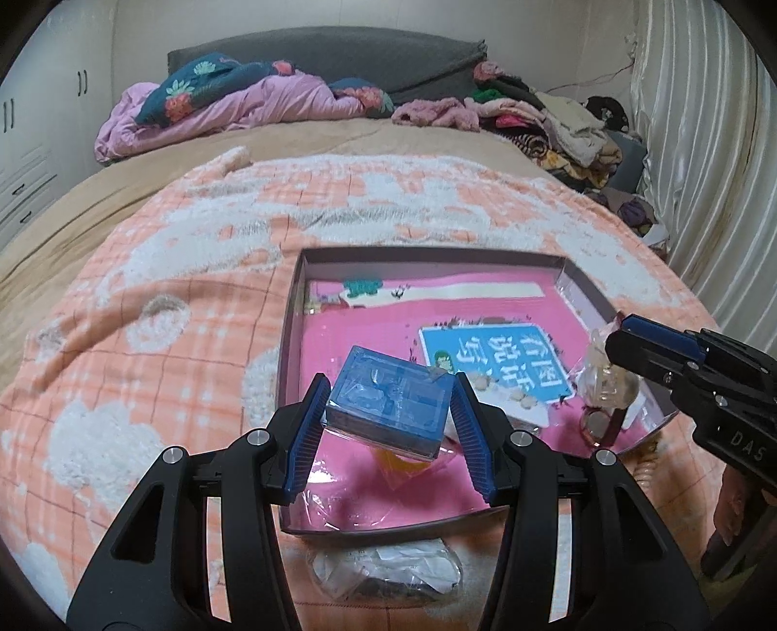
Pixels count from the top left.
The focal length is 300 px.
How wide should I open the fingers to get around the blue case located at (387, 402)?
about 4 cm
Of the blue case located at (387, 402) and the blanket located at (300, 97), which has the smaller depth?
the blue case
